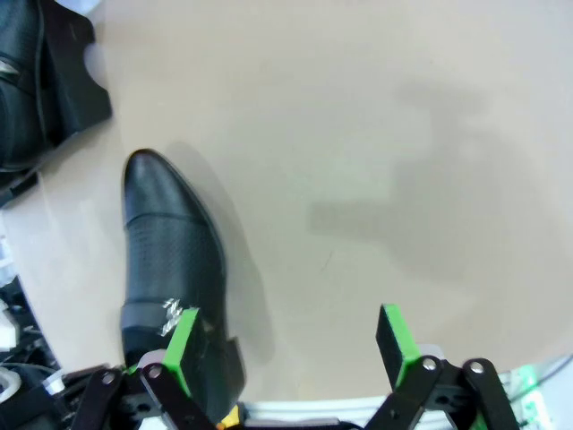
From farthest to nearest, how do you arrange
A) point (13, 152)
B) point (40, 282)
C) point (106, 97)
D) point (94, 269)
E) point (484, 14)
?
1. point (40, 282)
2. point (94, 269)
3. point (106, 97)
4. point (13, 152)
5. point (484, 14)

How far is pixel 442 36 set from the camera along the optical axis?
0.232m

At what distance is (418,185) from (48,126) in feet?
1.291

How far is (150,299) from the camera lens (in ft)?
0.815

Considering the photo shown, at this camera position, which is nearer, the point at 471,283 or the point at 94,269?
the point at 471,283

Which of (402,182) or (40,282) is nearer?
(402,182)

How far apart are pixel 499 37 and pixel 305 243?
0.906ft

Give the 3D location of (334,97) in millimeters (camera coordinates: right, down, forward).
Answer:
(43, -112, 277)

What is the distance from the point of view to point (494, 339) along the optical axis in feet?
0.926

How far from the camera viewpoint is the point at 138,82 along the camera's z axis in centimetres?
33.4

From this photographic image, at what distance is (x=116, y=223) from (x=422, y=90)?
1.285 ft

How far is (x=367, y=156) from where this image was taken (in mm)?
282

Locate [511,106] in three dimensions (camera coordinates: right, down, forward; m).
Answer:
(0.200, -0.103, 0.228)

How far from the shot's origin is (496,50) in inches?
8.62

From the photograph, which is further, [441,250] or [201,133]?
[201,133]

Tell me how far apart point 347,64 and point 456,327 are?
278 mm

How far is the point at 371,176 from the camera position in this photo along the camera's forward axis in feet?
0.937

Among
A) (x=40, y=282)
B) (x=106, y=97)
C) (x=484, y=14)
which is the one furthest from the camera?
(x=40, y=282)

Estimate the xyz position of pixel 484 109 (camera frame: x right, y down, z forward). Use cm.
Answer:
(17.4, -9.9, 23.8)

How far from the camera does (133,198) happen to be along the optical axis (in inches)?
11.16

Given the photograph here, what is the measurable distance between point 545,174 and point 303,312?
285 millimetres

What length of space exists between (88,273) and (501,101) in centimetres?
58.0

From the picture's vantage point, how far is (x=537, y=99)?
21.7cm
